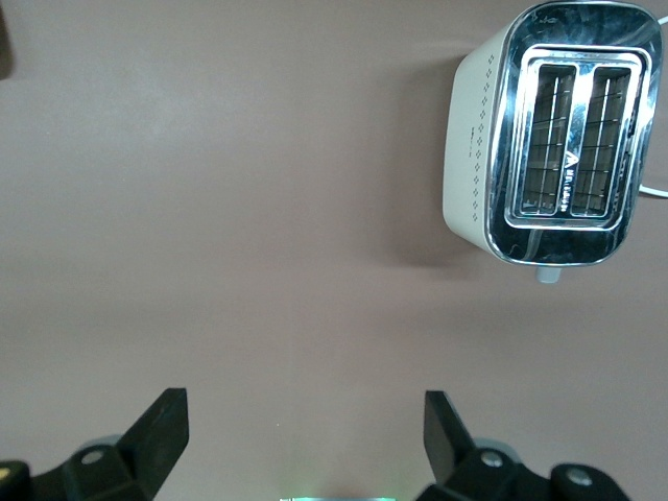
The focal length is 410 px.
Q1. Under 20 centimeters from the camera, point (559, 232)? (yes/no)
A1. No

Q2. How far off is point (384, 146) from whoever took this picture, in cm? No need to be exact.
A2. 55 centimeters

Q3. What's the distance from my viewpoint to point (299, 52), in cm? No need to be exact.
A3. 53 centimeters

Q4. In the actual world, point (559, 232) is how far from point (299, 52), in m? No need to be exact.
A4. 0.38 meters

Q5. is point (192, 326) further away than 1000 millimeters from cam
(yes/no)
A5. No

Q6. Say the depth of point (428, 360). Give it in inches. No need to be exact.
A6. 25 inches

